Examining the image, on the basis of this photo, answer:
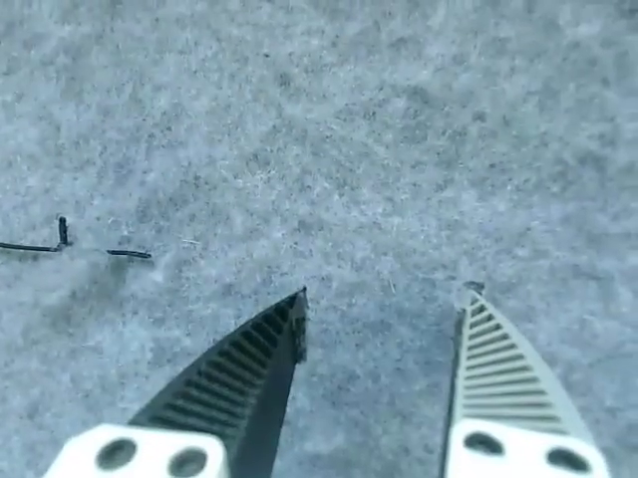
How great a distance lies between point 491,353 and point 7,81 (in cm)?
19.5

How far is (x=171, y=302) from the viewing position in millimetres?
151

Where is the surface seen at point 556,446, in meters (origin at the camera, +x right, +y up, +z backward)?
(0.038, -0.033, -0.072)

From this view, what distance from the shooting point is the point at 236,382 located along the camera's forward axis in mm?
95

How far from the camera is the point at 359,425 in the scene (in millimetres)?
132

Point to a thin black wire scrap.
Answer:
[30, 246]

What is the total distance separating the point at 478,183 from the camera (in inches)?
4.88

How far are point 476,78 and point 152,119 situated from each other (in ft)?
0.343

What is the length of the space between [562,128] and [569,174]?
1.2cm

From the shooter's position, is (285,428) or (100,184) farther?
(100,184)

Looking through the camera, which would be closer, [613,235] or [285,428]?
[613,235]

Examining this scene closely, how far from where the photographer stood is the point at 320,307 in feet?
0.447

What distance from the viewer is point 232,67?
0.146 m

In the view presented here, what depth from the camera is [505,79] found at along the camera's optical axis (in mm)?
123

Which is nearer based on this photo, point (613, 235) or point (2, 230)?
point (613, 235)

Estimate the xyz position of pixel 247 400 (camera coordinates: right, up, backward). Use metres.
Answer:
(-0.014, -0.033, -0.091)

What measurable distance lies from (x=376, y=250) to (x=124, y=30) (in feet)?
0.385

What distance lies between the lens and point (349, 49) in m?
0.135
